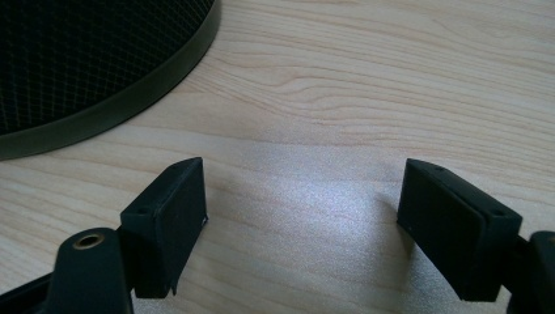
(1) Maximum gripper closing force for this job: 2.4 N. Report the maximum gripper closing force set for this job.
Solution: 2.4 N
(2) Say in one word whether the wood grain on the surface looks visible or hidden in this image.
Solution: Visible
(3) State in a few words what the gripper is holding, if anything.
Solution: Nothing, it's empty
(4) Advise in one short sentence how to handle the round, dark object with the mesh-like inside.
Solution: Grip it gently by its rim and avoid pressing on the mesh-like part.
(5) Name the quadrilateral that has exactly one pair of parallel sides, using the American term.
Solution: A trapezoid
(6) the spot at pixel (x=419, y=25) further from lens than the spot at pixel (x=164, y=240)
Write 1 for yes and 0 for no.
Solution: 1
